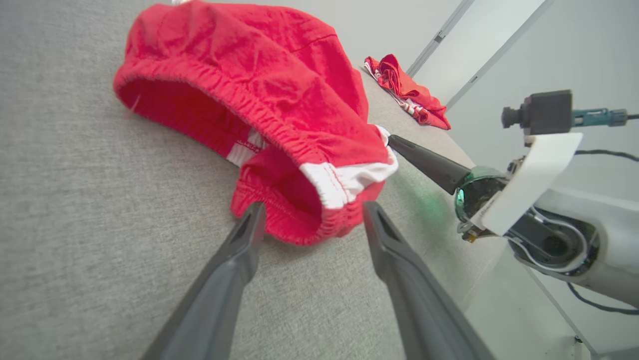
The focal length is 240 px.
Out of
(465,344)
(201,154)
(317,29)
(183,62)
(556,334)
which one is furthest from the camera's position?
(556,334)

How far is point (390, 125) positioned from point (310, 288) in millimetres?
269

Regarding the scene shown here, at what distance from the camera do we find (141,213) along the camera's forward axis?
0.378 feet

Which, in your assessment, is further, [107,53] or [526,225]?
[526,225]

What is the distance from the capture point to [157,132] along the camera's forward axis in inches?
5.61

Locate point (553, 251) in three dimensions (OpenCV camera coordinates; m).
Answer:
(0.179, 0.045, 0.179)

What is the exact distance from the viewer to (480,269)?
0.270m

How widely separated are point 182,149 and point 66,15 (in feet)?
0.481

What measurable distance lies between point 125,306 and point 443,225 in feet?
0.920

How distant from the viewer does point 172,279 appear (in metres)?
0.109

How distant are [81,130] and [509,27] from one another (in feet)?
4.467

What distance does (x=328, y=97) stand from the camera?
0.139 meters

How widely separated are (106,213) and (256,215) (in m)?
0.072

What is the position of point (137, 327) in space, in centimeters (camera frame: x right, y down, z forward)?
(-7.1, 5.4, 9.4)

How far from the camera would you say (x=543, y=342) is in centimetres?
88.0

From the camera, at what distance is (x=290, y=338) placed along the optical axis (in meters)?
0.125

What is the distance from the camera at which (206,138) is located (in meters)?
0.153

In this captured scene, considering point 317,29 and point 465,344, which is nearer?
point 465,344

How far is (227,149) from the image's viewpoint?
15.7 cm

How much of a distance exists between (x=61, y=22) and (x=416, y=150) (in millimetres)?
293

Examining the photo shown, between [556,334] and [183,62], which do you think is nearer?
[183,62]

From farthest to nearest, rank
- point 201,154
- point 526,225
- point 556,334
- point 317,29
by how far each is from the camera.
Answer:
point 556,334 > point 317,29 > point 526,225 > point 201,154

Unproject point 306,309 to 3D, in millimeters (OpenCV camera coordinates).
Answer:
(-7, 66, 137)
